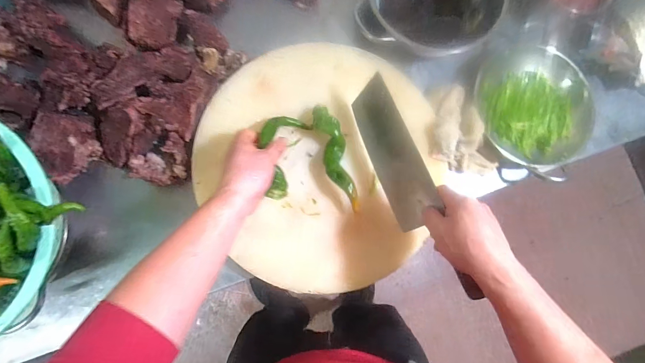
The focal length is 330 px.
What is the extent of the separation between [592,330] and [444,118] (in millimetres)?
1465

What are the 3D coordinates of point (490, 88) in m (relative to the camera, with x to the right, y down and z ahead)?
(0.312, -0.174, 0.607)

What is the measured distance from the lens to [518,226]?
4.698ft

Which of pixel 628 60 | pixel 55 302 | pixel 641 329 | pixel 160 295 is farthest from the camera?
pixel 641 329

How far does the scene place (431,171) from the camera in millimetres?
557

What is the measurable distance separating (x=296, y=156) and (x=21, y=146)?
35.6 centimetres

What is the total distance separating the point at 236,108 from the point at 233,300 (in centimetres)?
97.9

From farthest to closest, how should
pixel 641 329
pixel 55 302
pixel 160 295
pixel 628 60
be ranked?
pixel 641 329
pixel 628 60
pixel 55 302
pixel 160 295

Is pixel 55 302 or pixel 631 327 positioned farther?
pixel 631 327

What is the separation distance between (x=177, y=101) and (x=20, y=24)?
0.273 m

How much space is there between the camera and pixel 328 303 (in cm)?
133.3

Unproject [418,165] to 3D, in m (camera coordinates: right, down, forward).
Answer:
(0.134, -0.022, 0.459)

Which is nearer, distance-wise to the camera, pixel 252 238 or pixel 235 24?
pixel 252 238

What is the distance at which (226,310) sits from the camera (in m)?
1.291

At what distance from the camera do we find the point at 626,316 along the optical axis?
1.409 m

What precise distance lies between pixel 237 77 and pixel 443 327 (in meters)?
1.241

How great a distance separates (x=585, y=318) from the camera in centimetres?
139.8

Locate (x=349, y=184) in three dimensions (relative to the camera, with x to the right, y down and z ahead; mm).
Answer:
(43, 5, 507)

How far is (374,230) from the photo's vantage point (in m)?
0.531

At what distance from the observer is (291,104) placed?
559 mm

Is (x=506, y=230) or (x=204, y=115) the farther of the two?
(x=506, y=230)

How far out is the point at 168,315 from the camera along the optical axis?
31.7cm

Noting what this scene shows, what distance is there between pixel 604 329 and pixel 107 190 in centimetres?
187.1
